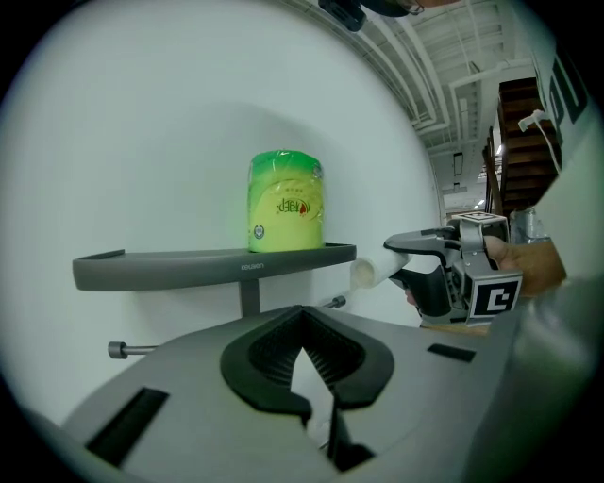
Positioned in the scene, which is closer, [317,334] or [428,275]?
[317,334]

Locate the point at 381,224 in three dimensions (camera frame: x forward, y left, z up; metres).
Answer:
(0.405, -0.249, 0.047)

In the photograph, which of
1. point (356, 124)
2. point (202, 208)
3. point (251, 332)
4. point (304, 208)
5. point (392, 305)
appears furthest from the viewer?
point (392, 305)

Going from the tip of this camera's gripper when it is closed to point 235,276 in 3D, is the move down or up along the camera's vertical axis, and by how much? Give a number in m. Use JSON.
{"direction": "up", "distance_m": 0.026}

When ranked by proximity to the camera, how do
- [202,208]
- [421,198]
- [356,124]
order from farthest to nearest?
1. [421,198]
2. [356,124]
3. [202,208]

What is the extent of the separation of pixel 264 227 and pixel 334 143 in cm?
28.3

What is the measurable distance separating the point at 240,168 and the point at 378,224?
0.388m

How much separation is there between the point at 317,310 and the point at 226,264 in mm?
73

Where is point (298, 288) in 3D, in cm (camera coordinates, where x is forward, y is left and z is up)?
(24.2, 0.5, -8.5)

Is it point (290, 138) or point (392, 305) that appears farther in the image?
point (392, 305)

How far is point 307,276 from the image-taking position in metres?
0.252

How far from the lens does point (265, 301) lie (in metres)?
0.206

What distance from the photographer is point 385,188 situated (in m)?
0.426

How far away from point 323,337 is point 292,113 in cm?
34.1

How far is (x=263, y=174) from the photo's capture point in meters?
0.131

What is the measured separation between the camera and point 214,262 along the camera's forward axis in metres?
0.088

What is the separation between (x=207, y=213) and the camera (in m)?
0.160

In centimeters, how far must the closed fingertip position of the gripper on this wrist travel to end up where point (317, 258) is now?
4.8

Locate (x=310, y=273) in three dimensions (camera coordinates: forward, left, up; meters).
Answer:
(0.257, -0.018, -0.061)

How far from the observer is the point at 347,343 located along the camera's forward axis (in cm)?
6.2

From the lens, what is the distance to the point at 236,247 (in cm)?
18.2

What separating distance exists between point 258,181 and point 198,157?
104 millimetres

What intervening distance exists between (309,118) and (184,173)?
259 mm

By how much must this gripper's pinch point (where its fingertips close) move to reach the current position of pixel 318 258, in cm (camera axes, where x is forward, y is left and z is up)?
(3.1, -0.9, 3.5)

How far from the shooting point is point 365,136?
1.208ft

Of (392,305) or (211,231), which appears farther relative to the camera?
(392,305)

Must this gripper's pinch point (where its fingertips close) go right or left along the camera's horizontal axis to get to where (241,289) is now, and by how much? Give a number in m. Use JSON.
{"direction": "left", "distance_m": 0.059}
